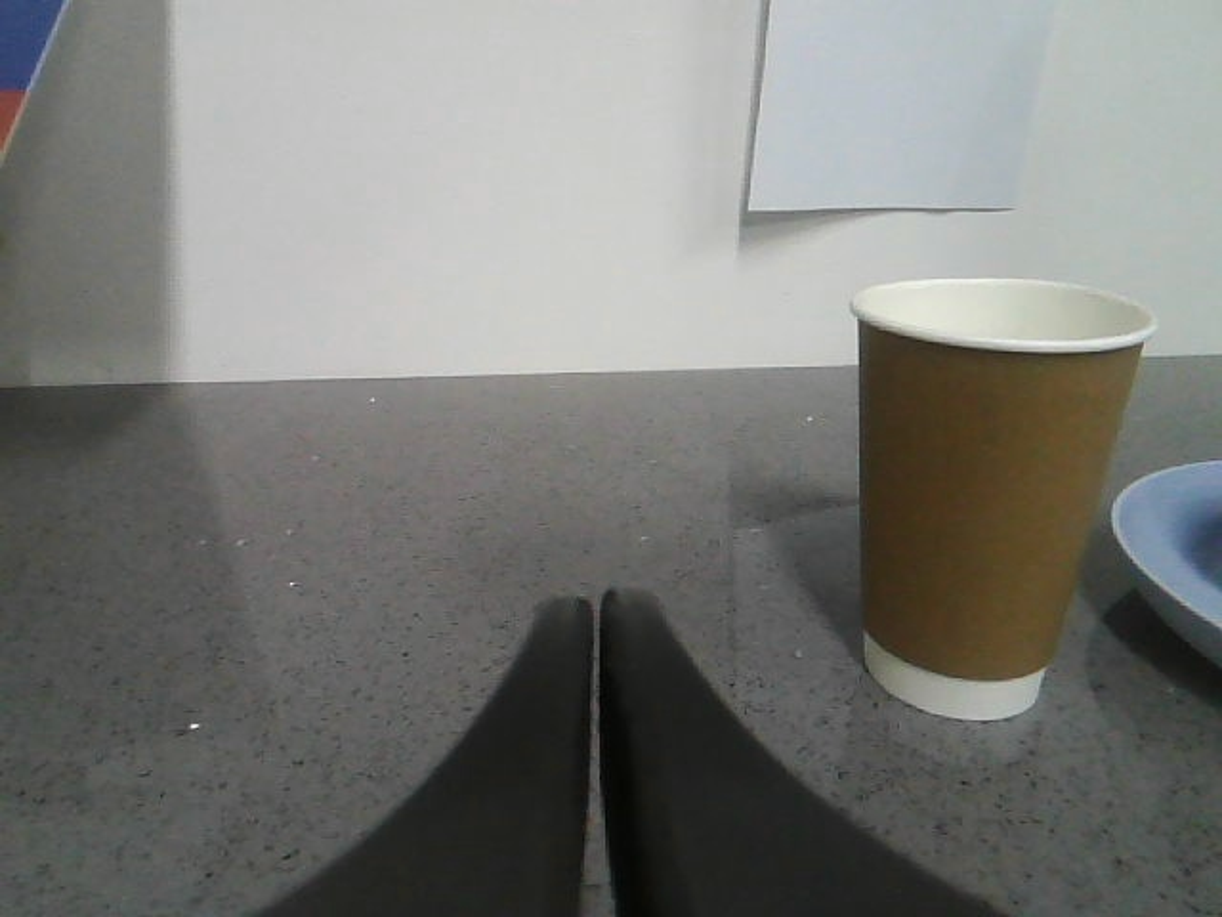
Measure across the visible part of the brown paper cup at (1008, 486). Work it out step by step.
Actual size ≈ 14.6 cm
Edge pixels: (1002, 282), (1016, 714)
Size in pixels = √((1016 - 1002)² + (714 - 282)²) = 432 px
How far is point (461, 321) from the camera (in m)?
0.671
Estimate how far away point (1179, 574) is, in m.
0.368
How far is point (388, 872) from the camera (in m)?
0.063
